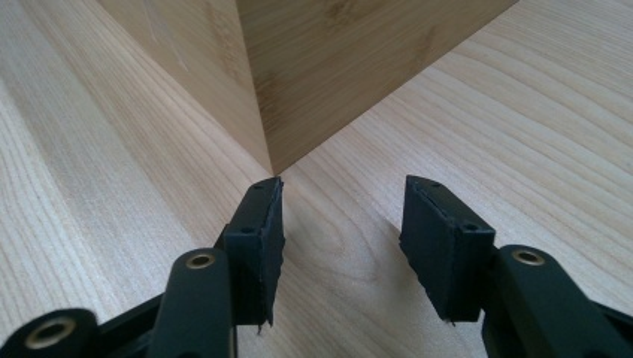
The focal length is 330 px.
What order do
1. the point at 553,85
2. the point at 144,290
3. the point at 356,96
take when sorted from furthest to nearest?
1. the point at 553,85
2. the point at 356,96
3. the point at 144,290

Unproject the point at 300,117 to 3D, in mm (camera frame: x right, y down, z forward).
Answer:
(-5, -21, 108)

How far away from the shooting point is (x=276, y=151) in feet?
0.366

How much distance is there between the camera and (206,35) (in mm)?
88

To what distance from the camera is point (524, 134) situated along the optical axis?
0.435ft

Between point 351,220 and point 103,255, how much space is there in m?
0.084

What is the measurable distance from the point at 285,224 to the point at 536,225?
0.087 meters

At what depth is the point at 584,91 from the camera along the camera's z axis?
0.146 meters

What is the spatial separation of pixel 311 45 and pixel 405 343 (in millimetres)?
89

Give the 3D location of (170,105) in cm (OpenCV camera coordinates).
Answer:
(-6.3, -3.3, 14.2)

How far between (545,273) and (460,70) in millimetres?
119

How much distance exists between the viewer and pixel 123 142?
13.1 centimetres

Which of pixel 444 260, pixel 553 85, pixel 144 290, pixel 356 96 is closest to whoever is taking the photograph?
pixel 444 260

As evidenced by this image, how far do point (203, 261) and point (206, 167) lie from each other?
0.215ft

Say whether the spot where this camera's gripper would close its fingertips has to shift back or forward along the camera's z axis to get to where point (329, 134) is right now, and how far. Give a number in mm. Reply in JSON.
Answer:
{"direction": "forward", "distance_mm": 18}

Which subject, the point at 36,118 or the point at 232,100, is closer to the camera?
the point at 232,100

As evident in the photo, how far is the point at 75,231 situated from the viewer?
11.1 cm

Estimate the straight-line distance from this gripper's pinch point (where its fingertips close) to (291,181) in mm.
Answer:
21

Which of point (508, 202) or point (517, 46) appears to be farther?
point (517, 46)

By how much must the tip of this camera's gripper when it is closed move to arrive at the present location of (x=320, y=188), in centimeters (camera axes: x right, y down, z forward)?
(-0.7, -0.5, 0.8)

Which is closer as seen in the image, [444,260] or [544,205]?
[444,260]

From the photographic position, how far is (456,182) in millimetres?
121

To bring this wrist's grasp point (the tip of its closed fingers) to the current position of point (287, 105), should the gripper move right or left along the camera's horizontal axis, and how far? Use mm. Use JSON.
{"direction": "left", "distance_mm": 18}

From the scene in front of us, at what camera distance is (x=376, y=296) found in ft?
0.327

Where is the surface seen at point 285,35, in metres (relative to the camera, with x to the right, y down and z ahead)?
(-0.007, -0.036, 0.081)

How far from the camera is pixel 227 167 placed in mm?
124

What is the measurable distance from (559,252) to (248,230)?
0.103 m
